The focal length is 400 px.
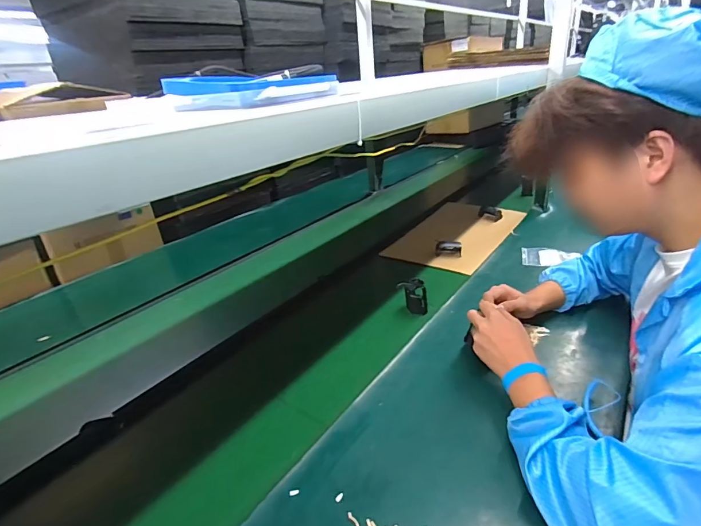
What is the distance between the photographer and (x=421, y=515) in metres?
0.489

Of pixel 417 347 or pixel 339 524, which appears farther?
pixel 417 347

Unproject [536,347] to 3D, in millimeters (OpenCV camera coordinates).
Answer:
(364, 165, 769)

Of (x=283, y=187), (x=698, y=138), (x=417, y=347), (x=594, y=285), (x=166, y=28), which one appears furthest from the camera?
(x=283, y=187)

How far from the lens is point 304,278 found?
1.239 m

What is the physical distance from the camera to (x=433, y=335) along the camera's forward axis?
752 millimetres

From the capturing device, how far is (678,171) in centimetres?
47.7

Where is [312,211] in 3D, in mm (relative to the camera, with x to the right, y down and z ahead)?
(-161, -218, 1675)

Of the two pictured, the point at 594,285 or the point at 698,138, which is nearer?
the point at 698,138

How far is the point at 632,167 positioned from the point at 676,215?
84 millimetres

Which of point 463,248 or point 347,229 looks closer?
point 463,248

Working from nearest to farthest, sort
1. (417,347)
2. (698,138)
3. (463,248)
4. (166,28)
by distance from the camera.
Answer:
(698,138), (417,347), (463,248), (166,28)

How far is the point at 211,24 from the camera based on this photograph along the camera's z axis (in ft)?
4.544

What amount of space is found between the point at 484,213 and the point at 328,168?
0.865 meters

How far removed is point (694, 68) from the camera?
420 millimetres

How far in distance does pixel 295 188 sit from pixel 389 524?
1570mm

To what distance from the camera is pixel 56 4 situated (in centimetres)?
131.6

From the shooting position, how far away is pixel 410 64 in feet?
7.600

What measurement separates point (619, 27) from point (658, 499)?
21.08 inches

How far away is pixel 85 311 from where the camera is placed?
1202 millimetres

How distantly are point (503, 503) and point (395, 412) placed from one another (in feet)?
0.610

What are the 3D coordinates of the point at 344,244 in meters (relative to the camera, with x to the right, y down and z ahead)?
(-0.022, -0.069, 1.439)

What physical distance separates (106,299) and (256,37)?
109.5cm
